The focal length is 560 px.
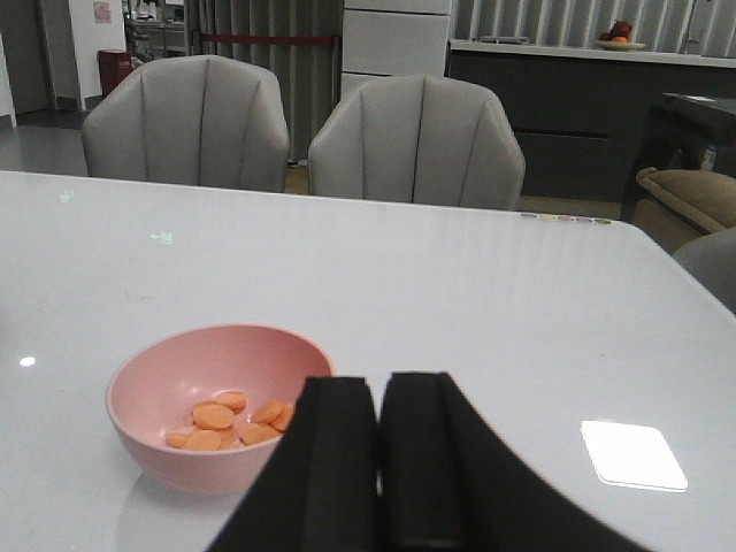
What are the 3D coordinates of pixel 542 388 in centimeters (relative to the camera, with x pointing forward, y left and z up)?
(46.1, -14.4, -10.2)

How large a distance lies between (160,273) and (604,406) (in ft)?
1.494

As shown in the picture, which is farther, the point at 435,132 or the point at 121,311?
the point at 435,132

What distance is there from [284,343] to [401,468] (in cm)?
32.7

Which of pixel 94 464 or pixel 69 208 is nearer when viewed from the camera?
pixel 94 464

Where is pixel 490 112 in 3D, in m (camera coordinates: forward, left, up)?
(1.247, -0.276, 0.331)

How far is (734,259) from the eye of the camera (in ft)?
2.227

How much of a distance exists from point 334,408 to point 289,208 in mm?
768

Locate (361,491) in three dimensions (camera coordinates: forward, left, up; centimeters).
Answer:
(7.8, 0.0, -3.1)

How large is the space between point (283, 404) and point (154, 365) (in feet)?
0.298

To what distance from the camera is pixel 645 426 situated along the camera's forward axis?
16.70 inches

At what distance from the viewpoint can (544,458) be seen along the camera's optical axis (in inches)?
15.19

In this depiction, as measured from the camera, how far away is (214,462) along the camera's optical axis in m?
0.294

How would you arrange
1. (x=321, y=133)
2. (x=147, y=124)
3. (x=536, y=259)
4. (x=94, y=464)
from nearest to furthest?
(x=94, y=464)
(x=536, y=259)
(x=321, y=133)
(x=147, y=124)

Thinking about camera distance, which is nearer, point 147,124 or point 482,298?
point 482,298

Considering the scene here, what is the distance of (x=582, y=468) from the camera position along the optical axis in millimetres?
379

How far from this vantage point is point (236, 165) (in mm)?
1364

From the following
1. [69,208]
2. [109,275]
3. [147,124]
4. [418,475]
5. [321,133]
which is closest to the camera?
[418,475]

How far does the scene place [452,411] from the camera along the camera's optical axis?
9.5cm

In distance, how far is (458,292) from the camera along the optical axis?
0.616 m

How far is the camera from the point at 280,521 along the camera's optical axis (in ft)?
0.232

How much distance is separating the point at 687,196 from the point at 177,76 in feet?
4.162
